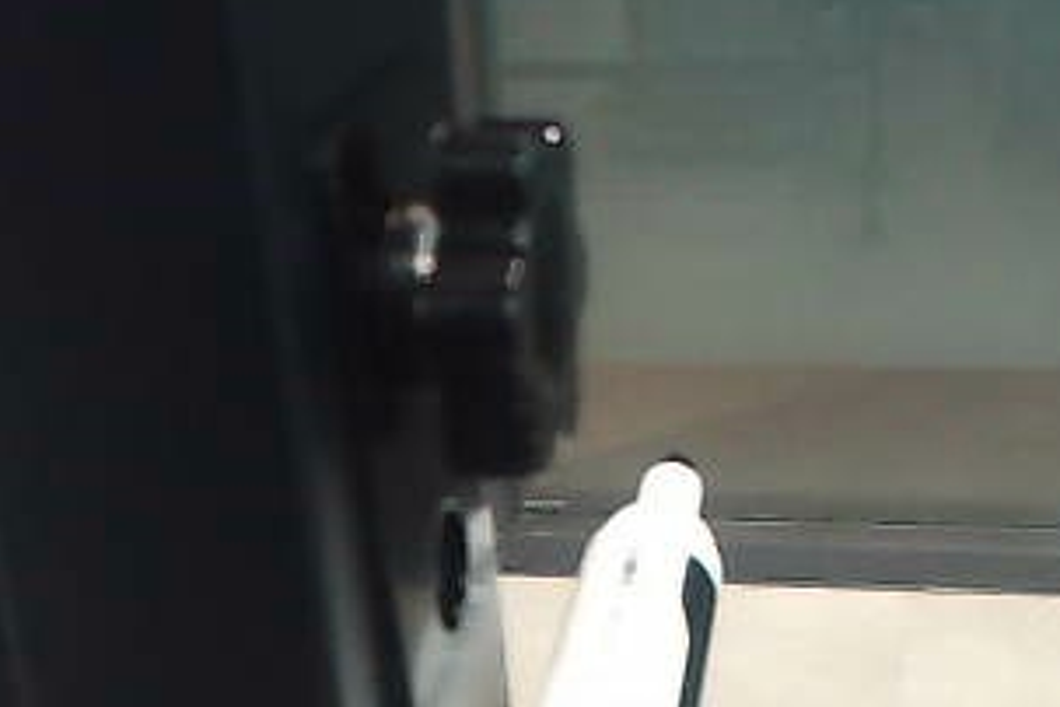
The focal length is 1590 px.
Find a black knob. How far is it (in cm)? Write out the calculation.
Pixel: (481, 257)
Edges: (482, 120), (482, 474)
Apparent size = 474 - 120 = 354 px
Real size ~ 2.2 cm
Depth = focal length * real size / apparent size = 1590 * 2.2 / 354 = 9.9 cm
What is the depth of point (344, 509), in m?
0.094
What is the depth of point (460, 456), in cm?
10.1
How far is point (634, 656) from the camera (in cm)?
13.6
